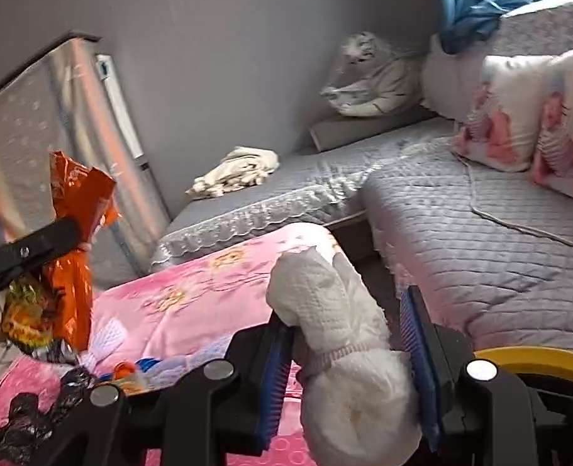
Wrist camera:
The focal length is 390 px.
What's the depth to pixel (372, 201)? 131.1 centimeters
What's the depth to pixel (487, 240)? 70.6 centimeters
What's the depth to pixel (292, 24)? 218.3 centimeters
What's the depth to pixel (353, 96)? 210.4 centimeters
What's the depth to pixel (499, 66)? 105.2 centimeters
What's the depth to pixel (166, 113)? 239.4 centimeters
